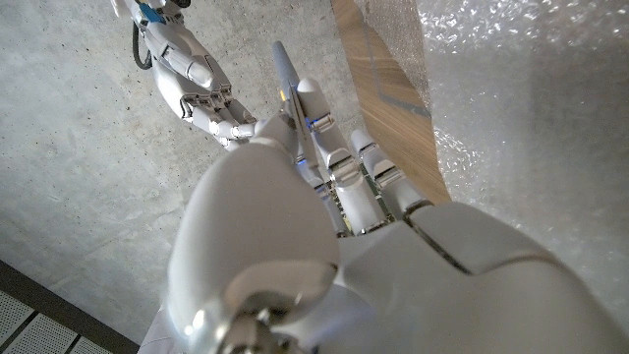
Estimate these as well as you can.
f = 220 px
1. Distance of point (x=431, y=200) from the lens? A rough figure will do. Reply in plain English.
Around 524 mm.
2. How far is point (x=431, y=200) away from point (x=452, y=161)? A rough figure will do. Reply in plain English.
Around 282 mm.
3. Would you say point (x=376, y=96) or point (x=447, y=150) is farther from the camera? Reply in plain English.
Probably point (x=376, y=96).
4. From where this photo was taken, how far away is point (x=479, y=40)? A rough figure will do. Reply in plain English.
Its depth is about 185 mm.
